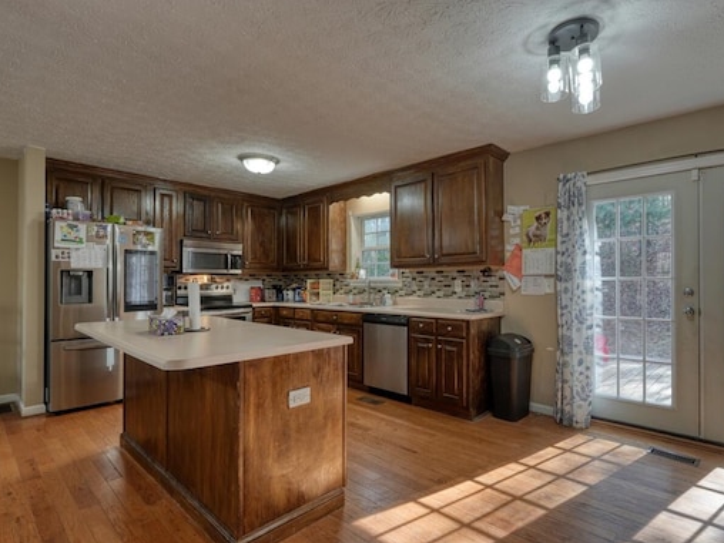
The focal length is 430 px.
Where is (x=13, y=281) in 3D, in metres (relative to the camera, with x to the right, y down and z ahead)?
(-3.22, 0.10, 4.27)

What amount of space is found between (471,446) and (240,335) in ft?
5.77

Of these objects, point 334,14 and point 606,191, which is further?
point 606,191

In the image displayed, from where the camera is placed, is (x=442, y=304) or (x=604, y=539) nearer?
(x=604, y=539)

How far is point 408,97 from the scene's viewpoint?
105 inches

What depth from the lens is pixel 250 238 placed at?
561 cm

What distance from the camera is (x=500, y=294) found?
3832 mm

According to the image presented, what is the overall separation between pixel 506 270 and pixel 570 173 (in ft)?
3.17

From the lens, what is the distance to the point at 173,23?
6.49ft

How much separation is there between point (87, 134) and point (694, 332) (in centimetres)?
468

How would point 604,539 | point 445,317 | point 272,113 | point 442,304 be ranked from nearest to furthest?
point 604,539, point 272,113, point 445,317, point 442,304

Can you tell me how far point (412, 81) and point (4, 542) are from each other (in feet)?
9.76

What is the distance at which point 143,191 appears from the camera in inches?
188

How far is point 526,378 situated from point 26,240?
441 centimetres

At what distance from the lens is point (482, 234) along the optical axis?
3647 millimetres

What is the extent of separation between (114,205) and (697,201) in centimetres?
513

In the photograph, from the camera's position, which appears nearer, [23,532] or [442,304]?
[23,532]

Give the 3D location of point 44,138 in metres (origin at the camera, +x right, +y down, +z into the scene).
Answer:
(-2.48, -1.04, 3.63)

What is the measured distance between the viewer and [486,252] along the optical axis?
143 inches

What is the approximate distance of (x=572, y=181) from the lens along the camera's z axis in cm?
328

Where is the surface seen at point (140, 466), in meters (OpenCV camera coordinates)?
(-1.34, 1.19, 2.70)

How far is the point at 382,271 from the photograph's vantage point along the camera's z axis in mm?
5068

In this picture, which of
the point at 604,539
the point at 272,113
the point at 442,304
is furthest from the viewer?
the point at 442,304
